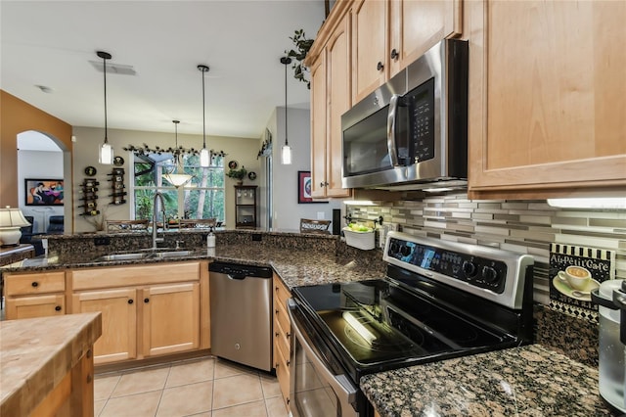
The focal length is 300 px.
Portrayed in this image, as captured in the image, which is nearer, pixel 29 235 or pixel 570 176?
pixel 570 176

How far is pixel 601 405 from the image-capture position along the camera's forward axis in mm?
652

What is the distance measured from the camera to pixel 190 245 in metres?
2.97

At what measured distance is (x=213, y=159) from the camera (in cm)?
673

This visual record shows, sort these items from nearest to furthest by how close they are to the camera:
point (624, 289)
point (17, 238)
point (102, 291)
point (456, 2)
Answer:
point (624, 289) < point (456, 2) < point (102, 291) < point (17, 238)

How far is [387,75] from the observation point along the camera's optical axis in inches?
48.3

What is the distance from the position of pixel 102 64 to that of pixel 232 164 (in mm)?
3582

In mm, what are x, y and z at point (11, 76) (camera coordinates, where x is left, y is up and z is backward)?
(3576, 1559, -3549)

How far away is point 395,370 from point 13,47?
167 inches

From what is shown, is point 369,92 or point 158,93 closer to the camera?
point 369,92

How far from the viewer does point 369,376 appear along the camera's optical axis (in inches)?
30.5

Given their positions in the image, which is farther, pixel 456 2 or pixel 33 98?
pixel 33 98

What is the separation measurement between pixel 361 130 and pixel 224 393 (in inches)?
78.0

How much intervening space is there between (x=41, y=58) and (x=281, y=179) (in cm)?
297

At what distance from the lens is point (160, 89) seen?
3.93m

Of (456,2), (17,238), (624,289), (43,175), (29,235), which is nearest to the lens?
(624,289)

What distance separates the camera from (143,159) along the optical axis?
6465 mm

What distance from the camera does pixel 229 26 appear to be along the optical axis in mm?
2541

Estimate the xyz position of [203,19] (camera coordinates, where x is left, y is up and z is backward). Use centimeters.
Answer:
(88, 153, -242)

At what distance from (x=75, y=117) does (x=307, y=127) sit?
417cm

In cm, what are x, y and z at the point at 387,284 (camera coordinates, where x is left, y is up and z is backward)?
(-39, -40, -158)

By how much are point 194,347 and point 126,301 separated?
64 centimetres

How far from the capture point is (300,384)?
135cm
